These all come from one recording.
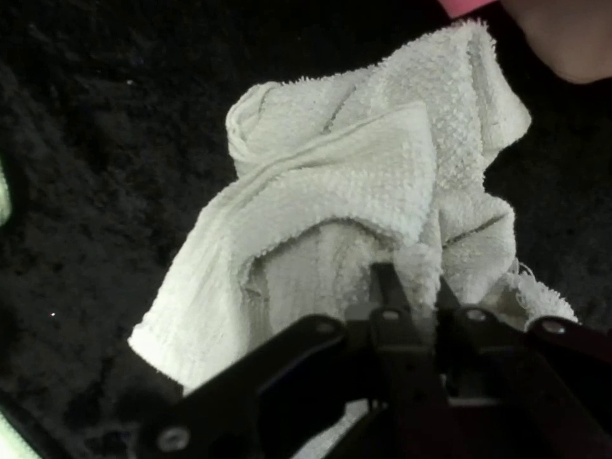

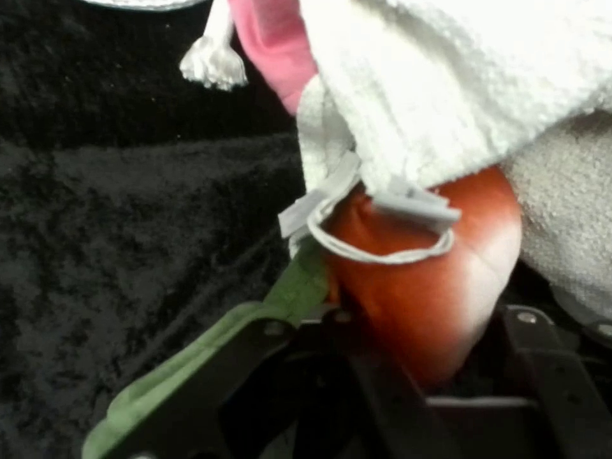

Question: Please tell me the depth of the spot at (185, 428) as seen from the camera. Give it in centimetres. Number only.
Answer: 8.7

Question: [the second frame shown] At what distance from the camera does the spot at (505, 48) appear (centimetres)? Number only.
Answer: 10.6

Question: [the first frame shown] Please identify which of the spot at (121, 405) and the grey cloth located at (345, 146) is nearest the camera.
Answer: grey cloth located at (345, 146)

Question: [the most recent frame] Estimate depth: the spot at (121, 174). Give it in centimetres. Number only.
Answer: 20.0

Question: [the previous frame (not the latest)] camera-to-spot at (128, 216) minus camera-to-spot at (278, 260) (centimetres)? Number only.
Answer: 3.9

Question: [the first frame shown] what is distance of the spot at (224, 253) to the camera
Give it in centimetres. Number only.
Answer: 19.1

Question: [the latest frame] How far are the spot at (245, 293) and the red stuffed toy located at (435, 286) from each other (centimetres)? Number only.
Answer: 9.7

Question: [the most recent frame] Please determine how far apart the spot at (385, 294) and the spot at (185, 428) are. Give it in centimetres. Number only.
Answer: 5.9

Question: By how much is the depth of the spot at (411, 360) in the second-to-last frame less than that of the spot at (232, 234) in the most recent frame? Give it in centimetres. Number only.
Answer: 9.8

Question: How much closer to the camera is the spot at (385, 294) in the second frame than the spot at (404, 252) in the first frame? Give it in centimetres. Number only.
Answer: 4.1

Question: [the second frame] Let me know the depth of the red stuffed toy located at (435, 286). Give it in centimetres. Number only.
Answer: 11.8

